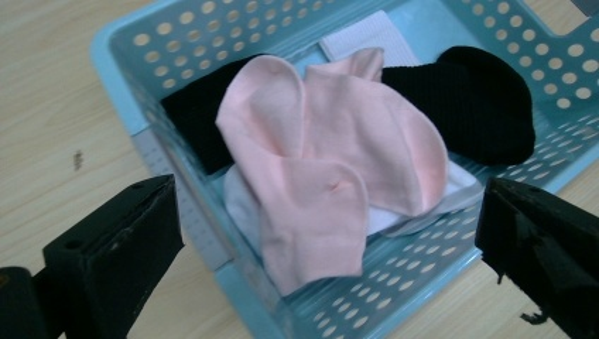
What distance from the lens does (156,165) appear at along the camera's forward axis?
0.492 ft

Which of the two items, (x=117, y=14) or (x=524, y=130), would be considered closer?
(x=524, y=130)

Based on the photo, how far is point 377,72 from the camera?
20.4 centimetres

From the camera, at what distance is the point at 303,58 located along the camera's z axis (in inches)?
10.28

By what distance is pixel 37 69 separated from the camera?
0.808ft

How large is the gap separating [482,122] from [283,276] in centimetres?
18.6

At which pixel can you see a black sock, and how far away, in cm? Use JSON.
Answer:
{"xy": [466, 99], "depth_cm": 21.6}

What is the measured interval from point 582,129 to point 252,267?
238 millimetres

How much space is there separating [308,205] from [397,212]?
62 mm

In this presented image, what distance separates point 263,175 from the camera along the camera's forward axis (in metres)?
0.204

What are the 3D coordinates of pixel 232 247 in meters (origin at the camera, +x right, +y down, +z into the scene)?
(-0.035, 0.041, 0.159)

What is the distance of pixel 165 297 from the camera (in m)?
0.213

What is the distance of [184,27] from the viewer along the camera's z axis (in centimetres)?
19.3

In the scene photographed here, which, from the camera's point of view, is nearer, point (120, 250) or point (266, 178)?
point (120, 250)

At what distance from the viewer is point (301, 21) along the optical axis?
25.5cm

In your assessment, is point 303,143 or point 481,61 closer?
point 303,143

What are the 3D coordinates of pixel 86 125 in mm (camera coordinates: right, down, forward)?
(-167, -35, 238)

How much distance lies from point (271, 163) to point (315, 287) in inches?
3.68

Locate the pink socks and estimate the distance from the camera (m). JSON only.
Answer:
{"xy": [332, 163], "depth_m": 0.201}
